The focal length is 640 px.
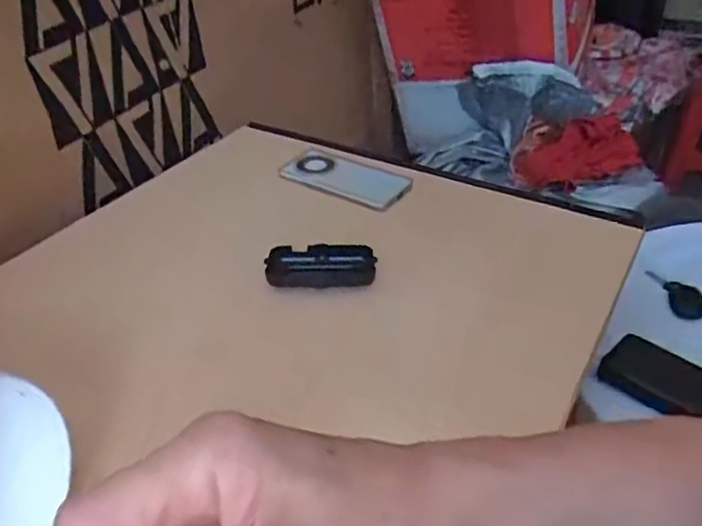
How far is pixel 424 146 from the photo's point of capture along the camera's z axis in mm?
1533

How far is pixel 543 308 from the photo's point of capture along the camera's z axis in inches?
30.34

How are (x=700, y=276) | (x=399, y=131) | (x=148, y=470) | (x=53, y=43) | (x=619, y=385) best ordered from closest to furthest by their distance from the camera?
(x=148, y=470)
(x=619, y=385)
(x=53, y=43)
(x=700, y=276)
(x=399, y=131)

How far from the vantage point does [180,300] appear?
3.155ft

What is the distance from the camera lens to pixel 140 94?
2.941ft

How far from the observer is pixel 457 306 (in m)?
0.801

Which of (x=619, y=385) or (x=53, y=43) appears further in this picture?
(x=53, y=43)

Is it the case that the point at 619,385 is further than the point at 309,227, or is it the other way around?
the point at 309,227

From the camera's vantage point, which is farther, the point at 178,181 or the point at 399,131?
the point at 399,131

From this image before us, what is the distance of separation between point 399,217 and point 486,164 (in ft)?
2.100

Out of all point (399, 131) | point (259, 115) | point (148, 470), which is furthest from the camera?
point (259, 115)

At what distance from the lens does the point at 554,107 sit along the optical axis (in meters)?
1.268

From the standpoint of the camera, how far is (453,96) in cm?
136.7

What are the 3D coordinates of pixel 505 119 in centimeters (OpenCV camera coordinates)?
(32.8, -30.5, 134.9)

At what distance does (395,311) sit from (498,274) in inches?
5.40

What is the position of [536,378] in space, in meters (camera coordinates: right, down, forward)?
(0.233, 0.145, 0.798)

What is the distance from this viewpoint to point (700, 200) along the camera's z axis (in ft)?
7.360

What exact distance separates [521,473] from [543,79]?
3.645ft

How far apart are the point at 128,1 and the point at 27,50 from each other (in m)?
0.173

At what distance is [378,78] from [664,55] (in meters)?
0.876

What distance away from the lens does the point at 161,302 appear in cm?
96.5

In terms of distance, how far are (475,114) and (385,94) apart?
207 mm

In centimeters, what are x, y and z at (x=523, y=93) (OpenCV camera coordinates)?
(35.0, -34.3, 129.1)
